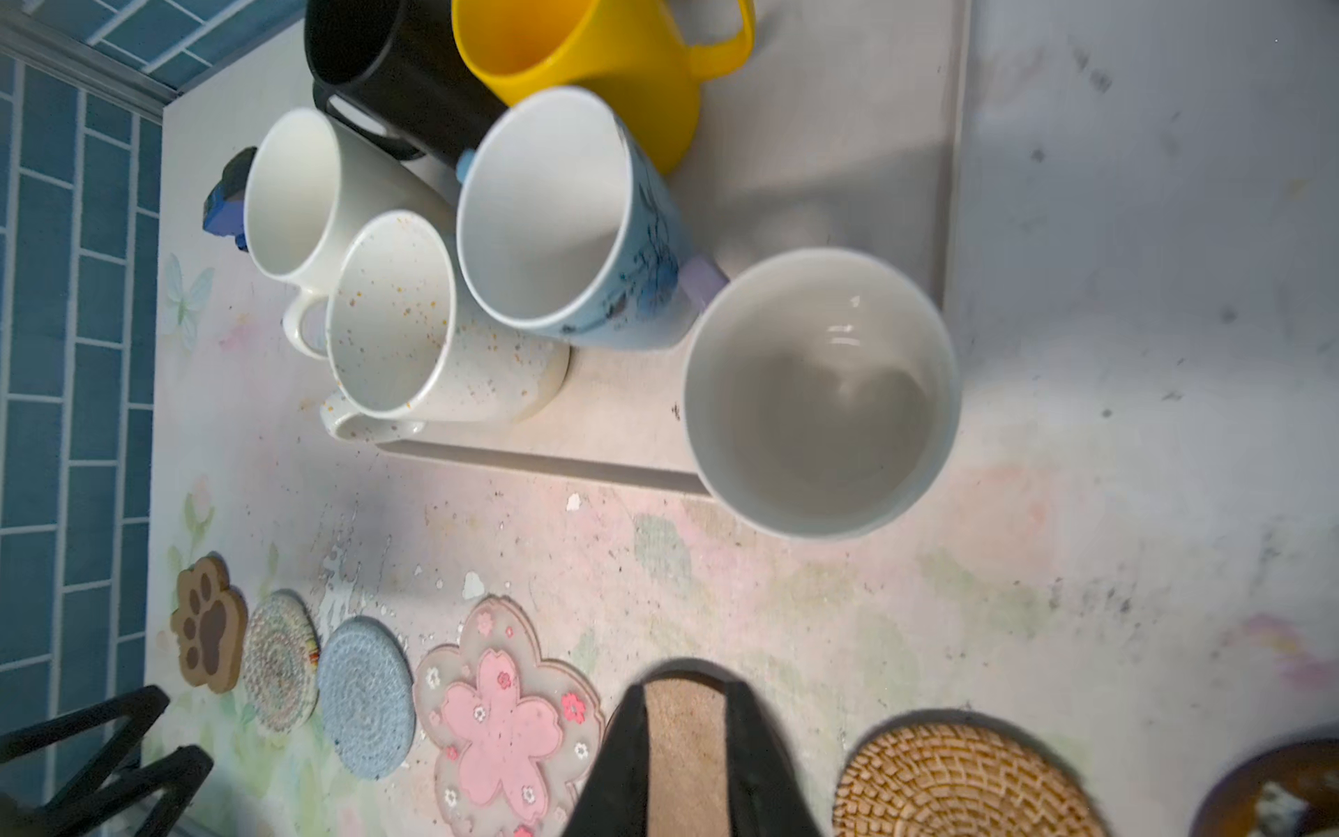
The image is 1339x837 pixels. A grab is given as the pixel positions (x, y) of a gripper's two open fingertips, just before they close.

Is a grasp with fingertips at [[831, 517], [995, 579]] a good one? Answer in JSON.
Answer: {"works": false, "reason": "finger_hits_object"}

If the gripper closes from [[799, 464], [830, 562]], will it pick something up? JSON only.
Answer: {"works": true}

